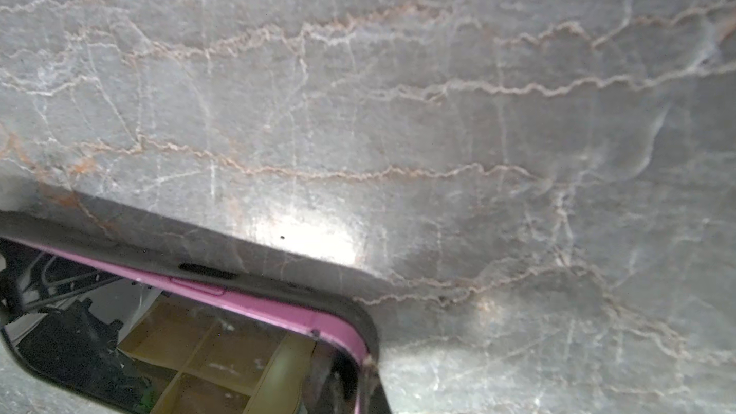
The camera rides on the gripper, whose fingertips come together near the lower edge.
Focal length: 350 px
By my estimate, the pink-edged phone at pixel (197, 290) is 4.0 in from the camera.
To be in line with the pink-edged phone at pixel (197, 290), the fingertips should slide 1.7 in left.
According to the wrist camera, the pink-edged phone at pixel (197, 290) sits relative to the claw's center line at 0.7 in up.
